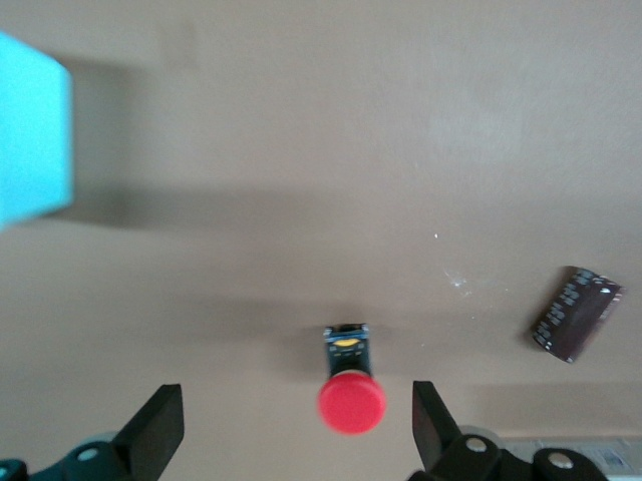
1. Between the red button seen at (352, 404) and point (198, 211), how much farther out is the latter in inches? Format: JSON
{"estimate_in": 2.1}
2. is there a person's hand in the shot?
No, no hand visible.
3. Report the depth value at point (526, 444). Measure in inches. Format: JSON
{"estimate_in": 11.7}
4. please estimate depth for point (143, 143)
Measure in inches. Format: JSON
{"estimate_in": 10.3}
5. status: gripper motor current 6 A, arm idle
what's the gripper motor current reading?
6 A
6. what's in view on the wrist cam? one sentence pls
Two black gripper fingers over a plain beige-grey surface, with a red round-topped button between them, a dark cylinder with light printing on the right and a bright cyan object at the upper left.
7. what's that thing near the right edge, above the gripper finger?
A dark cylinder with light printing
